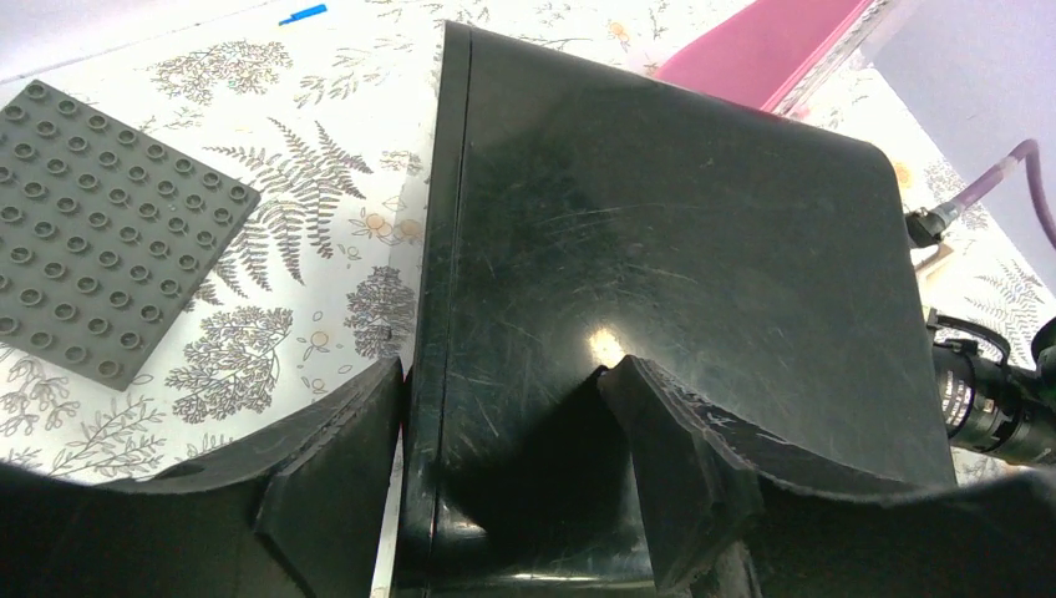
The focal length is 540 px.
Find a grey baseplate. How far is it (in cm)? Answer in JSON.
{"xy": [122, 217], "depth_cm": 28.4}
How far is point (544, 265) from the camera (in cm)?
15.3
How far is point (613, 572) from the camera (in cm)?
13.7
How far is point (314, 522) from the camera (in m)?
0.076
